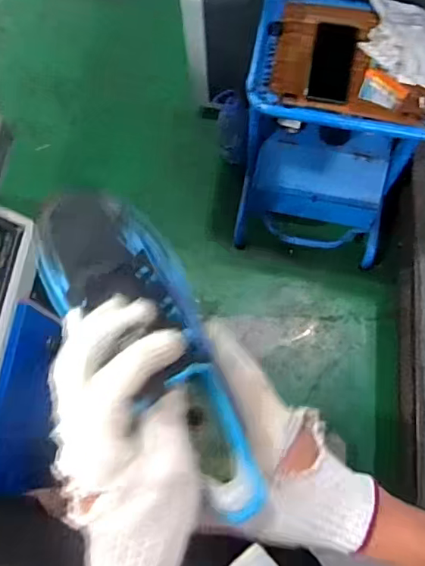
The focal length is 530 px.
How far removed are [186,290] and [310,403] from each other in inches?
40.98

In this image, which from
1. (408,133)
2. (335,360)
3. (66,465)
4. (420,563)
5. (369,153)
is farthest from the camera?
(335,360)

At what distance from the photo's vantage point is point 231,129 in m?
1.371

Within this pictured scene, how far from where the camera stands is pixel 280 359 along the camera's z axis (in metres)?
1.443

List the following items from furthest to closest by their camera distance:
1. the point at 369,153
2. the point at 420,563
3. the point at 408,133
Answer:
1. the point at 369,153
2. the point at 408,133
3. the point at 420,563

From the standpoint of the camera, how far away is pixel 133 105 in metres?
1.652

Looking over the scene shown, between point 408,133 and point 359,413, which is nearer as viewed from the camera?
point 408,133

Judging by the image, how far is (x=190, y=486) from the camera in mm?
322

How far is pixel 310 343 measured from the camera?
1445 mm

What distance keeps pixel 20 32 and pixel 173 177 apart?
759 mm

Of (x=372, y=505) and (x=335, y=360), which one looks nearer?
(x=372, y=505)

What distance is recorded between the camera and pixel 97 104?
160.0 centimetres

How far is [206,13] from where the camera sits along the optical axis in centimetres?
119.5

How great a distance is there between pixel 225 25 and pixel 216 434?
1.108m

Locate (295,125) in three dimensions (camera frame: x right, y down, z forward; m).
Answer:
(0.204, -0.387, 1.277)

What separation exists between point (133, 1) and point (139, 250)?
5.677ft

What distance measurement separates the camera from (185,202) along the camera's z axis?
4.980 feet

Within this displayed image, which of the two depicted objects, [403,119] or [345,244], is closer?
[403,119]

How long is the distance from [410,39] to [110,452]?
89.5cm

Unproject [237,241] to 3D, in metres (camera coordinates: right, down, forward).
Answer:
(0.069, -0.113, 1.430)

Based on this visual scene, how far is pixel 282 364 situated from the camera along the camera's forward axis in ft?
4.719

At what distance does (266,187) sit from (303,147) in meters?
0.141

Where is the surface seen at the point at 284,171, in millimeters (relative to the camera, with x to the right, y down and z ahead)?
(185, -287, 1334)
